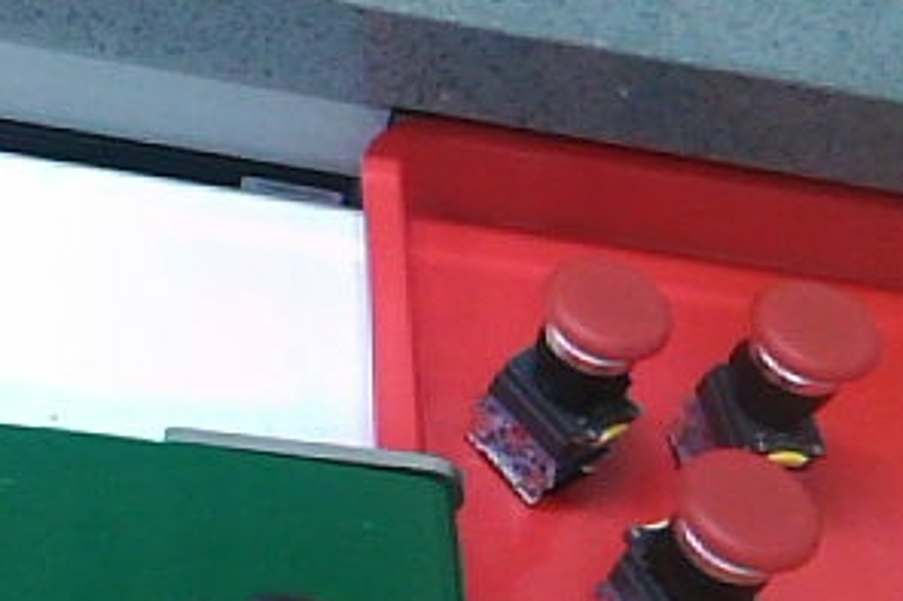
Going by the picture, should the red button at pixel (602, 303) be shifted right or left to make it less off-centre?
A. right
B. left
B
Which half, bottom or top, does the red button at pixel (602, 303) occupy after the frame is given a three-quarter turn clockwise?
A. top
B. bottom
A
